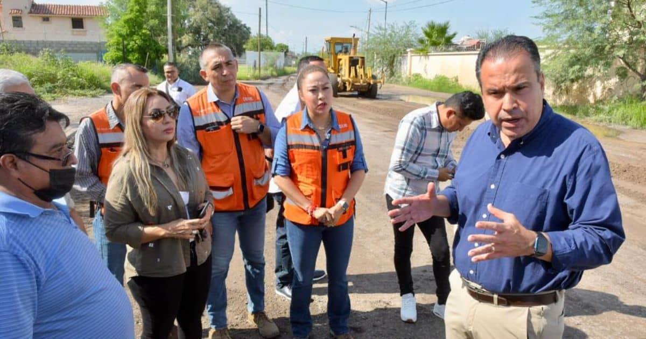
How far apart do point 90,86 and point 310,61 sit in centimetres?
2109

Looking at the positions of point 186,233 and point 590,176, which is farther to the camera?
point 186,233

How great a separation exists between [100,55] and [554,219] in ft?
145

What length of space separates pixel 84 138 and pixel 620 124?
49.9 ft

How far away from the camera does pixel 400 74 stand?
122 ft

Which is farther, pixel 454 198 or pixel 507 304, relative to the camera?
pixel 454 198

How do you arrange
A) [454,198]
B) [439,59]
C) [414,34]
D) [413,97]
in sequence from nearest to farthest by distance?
[454,198] → [413,97] → [439,59] → [414,34]

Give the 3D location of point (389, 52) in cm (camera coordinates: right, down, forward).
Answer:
(582, -1025, 3866)

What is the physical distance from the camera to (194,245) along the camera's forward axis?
268 centimetres

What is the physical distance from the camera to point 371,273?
4508 mm

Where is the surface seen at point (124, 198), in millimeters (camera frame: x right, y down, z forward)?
(-1095, 162, 2436)

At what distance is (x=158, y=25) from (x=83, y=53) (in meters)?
10.5

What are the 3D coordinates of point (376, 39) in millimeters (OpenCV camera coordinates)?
(4766, -11569, 39281)

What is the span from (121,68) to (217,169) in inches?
43.5

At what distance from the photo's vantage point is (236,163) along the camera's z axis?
327 centimetres

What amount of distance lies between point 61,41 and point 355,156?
153ft

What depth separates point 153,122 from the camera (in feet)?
8.48

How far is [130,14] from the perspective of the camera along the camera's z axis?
101ft

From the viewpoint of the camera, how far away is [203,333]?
3.44m

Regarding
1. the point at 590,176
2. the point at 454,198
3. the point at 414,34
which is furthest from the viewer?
the point at 414,34

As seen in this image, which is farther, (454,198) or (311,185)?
(311,185)

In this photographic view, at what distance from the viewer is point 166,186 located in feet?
8.27

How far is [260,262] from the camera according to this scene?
3496 millimetres
